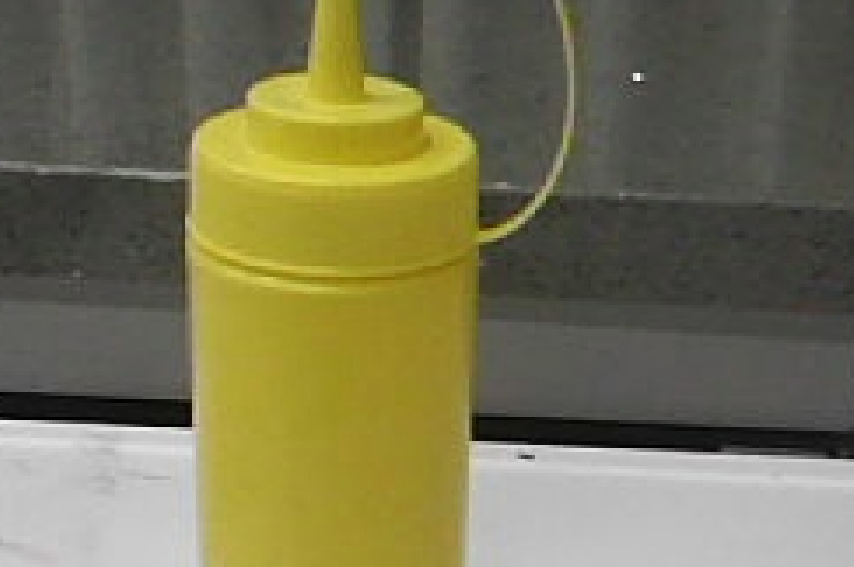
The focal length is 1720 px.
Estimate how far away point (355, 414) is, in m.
0.355
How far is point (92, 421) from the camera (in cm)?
61.2
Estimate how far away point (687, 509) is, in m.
0.566
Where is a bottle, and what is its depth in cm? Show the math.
Position in the image: (330, 204)
Opposite edges: (192, 387), (472, 408)
Size in the image = √((472 − 192)² + (408 − 387)²) = 281 px
True size ≈ 6.0 cm
Distance from the camera = focal length × true size ÷ size in the image = 1720 × 6.0 ÷ 281 = 36.7 cm
